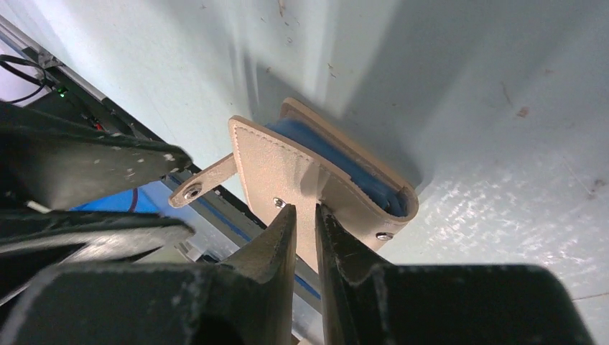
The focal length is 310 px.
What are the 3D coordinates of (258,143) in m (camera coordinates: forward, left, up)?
(0.132, 0.021, 0.013)

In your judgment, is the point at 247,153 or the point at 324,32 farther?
the point at 247,153

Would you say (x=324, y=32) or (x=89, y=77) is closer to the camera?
(x=324, y=32)

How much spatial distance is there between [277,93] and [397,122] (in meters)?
0.054

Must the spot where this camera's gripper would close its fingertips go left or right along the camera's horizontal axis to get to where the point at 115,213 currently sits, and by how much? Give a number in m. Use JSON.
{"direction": "left", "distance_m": 0.070}

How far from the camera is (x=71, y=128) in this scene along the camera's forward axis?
0.406 ft

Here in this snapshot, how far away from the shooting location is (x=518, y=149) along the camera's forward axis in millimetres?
80

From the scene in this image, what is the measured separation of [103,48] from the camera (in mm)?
223

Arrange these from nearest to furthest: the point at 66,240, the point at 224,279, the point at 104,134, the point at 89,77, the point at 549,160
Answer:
1. the point at 224,279
2. the point at 549,160
3. the point at 66,240
4. the point at 104,134
5. the point at 89,77

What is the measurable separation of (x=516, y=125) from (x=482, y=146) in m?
0.011

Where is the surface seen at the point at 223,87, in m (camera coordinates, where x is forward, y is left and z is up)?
(0.153, 0.041, 0.043)

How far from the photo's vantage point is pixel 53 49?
31.6 cm

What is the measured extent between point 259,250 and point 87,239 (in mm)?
65

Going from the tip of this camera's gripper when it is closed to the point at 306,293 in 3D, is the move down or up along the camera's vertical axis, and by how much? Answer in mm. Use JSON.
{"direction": "down", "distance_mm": 111}

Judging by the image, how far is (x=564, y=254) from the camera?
3.67 inches

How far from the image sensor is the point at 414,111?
9.2cm

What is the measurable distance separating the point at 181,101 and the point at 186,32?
6.7cm

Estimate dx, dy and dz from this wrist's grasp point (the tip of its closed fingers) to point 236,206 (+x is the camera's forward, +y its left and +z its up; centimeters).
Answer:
(13.5, 6.4, -1.3)

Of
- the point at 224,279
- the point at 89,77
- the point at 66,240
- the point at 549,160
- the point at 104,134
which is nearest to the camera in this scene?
the point at 224,279

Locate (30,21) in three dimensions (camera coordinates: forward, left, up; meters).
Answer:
(0.297, 0.268, 0.148)

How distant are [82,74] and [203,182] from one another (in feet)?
0.850

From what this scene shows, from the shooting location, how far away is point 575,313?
32mm

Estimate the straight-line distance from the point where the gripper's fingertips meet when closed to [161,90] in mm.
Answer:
136

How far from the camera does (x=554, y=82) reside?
0.214ft

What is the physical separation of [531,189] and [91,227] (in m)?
0.138

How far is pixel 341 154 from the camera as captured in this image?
122 mm
